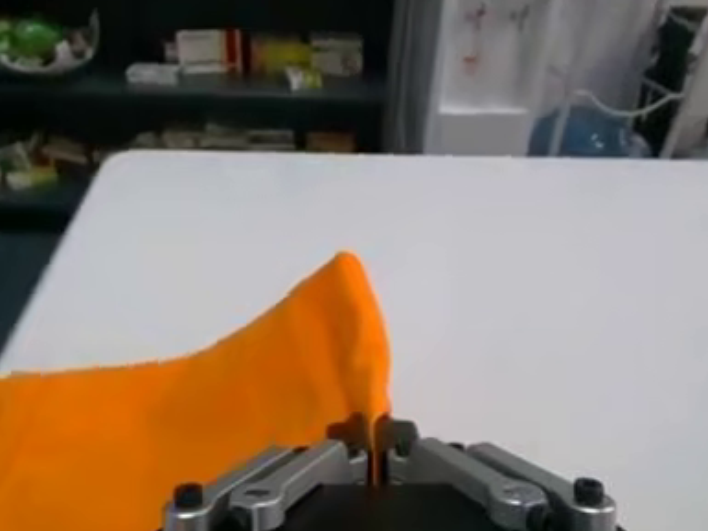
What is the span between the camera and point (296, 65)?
1744 millimetres

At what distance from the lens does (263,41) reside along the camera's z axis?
175.0 cm

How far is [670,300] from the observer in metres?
0.471

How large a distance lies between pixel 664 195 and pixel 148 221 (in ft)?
1.614

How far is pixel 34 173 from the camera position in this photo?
1837 mm

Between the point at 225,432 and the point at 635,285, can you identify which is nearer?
the point at 225,432

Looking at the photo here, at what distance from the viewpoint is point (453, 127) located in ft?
5.377

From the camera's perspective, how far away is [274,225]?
524 mm

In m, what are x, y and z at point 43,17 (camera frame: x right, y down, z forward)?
(-0.888, -0.708, 1.715)

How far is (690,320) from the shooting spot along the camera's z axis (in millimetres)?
454

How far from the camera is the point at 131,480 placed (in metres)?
0.299

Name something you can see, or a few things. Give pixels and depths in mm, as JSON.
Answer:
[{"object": "orange T-shirt", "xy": [114, 447], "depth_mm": 317}]

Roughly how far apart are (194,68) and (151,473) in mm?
1594

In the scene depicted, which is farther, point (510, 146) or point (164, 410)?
point (510, 146)

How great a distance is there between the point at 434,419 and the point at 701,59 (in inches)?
65.12

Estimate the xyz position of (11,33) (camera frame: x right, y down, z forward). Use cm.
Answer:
(-87.1, -58.9, 152.4)

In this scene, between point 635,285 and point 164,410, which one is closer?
point 164,410

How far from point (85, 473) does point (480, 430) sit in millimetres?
223
